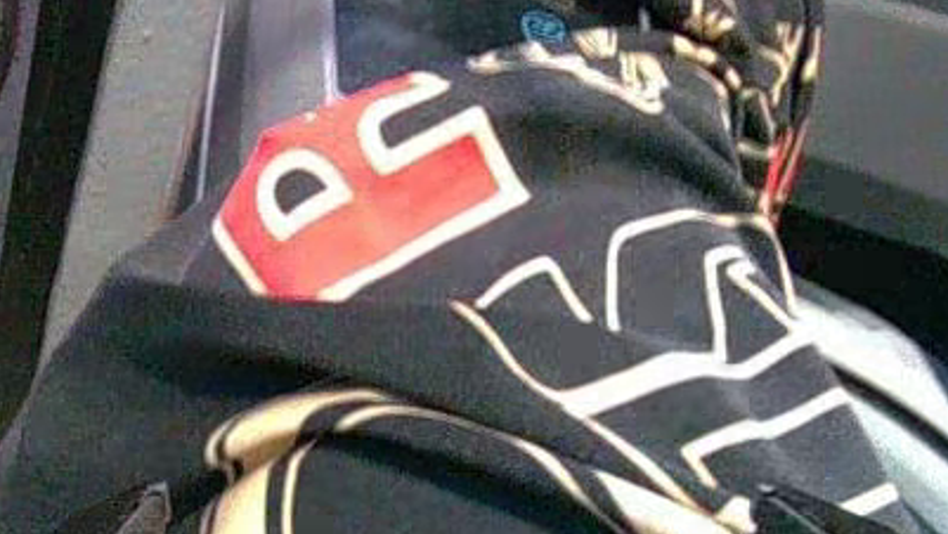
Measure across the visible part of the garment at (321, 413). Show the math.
Physical size ~ 13.7 cm
Edges: (23, 417), (848, 406)
Size in pixels = sqrt((848 - 23)**2 + (417 - 406)**2) = 825 px
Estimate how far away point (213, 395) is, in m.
0.156
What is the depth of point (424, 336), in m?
0.142
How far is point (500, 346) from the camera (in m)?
0.143
